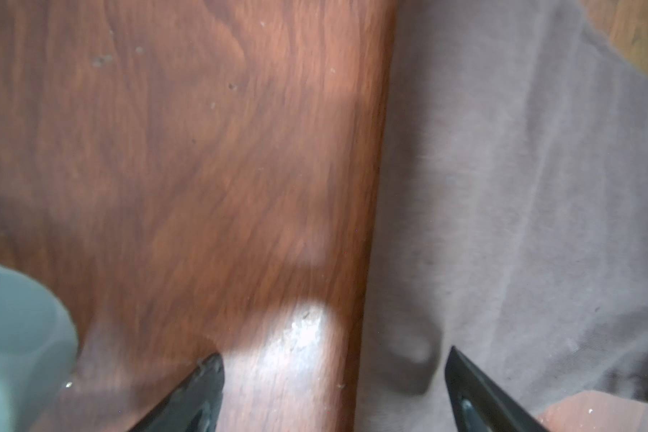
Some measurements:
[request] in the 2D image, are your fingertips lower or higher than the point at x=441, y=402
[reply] higher
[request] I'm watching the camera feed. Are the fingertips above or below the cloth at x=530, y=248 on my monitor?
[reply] below
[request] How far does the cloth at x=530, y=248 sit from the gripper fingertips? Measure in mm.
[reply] 110 mm
